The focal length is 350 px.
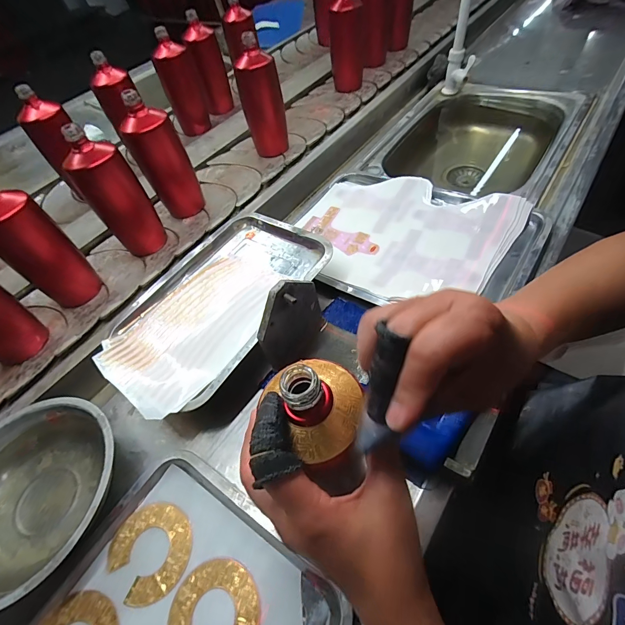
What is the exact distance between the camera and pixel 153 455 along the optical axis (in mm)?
410

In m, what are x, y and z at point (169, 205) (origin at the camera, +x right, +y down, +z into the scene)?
(-0.272, -0.204, 0.662)

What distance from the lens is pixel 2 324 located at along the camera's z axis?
1.549 ft

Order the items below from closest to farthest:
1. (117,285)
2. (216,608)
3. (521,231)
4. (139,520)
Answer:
1. (216,608)
2. (139,520)
3. (521,231)
4. (117,285)

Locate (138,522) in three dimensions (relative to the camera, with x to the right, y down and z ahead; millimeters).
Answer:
(-182, 221, 364)

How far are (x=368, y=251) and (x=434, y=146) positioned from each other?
0.63 metres

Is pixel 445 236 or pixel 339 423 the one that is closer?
pixel 339 423

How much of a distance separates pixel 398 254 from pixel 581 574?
1.359 feet

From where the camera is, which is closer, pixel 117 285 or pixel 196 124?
pixel 117 285

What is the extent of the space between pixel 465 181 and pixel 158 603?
0.85 m

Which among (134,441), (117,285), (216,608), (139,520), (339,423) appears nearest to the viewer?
(339,423)

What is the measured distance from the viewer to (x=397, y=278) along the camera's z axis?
51.3 cm

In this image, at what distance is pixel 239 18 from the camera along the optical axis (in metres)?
0.90

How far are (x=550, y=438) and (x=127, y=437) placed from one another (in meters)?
0.50

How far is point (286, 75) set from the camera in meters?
1.14

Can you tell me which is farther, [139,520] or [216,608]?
[139,520]

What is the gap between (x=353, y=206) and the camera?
2.083ft

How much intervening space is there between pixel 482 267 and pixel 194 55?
0.84 meters

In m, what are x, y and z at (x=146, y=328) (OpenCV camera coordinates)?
(-0.230, 0.022, 0.480)

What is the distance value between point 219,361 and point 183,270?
0.19 metres

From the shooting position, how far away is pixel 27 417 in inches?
16.64

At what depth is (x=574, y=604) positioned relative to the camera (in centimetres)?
22.8

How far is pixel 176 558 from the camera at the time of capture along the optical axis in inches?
13.54
